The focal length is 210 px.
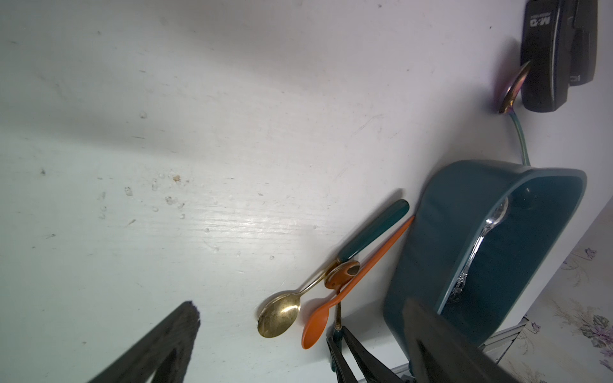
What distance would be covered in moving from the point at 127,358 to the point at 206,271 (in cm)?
11.0

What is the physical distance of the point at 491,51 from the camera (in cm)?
18.6

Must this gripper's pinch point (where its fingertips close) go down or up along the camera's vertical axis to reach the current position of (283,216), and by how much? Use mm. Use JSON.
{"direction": "up", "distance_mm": 29}

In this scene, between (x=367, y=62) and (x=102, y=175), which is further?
(x=367, y=62)

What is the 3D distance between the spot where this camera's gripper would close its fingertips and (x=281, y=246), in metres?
0.095

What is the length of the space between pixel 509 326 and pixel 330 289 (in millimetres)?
651

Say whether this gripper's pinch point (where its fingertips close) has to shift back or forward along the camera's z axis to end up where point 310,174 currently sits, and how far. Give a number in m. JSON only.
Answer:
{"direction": "forward", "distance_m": 0.075}

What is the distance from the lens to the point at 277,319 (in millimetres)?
213

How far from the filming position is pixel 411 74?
16.7 cm

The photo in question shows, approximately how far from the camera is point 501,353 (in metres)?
0.640

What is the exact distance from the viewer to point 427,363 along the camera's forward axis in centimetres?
8.2

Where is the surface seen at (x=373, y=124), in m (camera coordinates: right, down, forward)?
(0.055, -0.048, 0.172)

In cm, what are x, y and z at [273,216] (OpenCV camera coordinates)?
(-2.5, 2.0, 17.3)

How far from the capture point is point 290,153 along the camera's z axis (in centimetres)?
15.7

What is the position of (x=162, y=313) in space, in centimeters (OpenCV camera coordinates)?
(-11.3, 9.3, 17.2)

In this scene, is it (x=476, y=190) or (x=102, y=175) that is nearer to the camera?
(x=102, y=175)

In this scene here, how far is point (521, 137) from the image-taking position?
24.2 cm

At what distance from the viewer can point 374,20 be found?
14.2 centimetres

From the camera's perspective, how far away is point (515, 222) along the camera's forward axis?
26.3 centimetres

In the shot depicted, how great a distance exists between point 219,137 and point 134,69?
0.164ft

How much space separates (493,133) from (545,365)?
0.776 meters

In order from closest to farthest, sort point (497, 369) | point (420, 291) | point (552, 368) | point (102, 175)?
point (497, 369) < point (102, 175) < point (420, 291) < point (552, 368)

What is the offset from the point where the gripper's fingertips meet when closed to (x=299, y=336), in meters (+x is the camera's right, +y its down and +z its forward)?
(-0.005, 0.110, 0.154)

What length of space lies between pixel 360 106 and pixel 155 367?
0.172 metres

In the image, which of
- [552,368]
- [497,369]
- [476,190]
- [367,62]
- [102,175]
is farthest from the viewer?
[552,368]

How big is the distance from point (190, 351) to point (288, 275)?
0.394 ft

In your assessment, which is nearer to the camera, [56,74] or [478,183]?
[56,74]
